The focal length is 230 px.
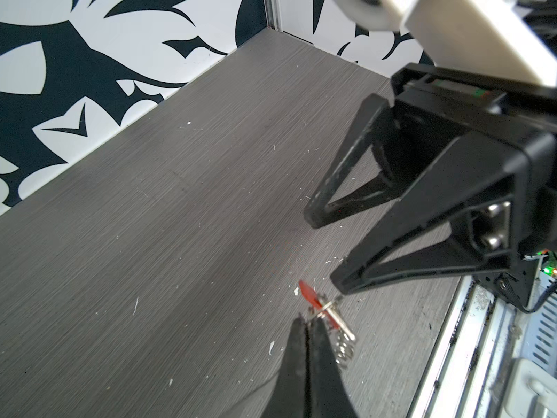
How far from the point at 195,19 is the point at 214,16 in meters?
0.056

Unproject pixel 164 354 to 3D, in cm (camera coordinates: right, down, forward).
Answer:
(-15.4, 18.5, 35.0)

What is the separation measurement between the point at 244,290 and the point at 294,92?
0.438m

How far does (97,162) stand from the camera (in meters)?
0.537

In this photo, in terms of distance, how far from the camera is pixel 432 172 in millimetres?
82

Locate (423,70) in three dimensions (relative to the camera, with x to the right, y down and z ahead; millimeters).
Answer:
(77, -69, 113)

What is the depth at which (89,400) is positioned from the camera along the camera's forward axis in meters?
0.341

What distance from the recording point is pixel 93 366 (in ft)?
1.176

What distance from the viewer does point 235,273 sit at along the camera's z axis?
0.384m

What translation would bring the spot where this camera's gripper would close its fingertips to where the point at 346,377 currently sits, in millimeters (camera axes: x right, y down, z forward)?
(8, -4, -32)

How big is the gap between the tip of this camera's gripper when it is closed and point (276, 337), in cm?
26.8

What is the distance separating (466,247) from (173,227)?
431 mm

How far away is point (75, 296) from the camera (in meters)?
0.408

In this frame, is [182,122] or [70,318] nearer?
[70,318]

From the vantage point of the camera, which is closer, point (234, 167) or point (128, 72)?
point (234, 167)

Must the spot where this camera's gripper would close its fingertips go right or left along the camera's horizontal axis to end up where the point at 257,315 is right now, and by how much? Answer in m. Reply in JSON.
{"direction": "left", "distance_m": 0.039}

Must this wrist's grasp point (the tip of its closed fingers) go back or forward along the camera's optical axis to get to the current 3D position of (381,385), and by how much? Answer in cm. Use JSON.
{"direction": "forward", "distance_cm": 19.7}

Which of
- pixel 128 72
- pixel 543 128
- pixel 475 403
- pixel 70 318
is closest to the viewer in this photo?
pixel 543 128

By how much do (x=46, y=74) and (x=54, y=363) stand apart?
0.449 meters

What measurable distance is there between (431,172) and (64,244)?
1.865 feet

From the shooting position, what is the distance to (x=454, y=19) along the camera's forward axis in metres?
0.069

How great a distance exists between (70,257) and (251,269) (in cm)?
31.0

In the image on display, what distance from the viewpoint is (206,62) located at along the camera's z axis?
2.162 ft

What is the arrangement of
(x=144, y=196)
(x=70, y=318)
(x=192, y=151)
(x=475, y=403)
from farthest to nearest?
(x=192, y=151), (x=144, y=196), (x=70, y=318), (x=475, y=403)

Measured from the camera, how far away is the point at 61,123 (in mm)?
517

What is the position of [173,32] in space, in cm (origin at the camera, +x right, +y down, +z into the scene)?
(-24.4, -39.1, 56.9)

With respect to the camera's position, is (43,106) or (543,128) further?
(43,106)
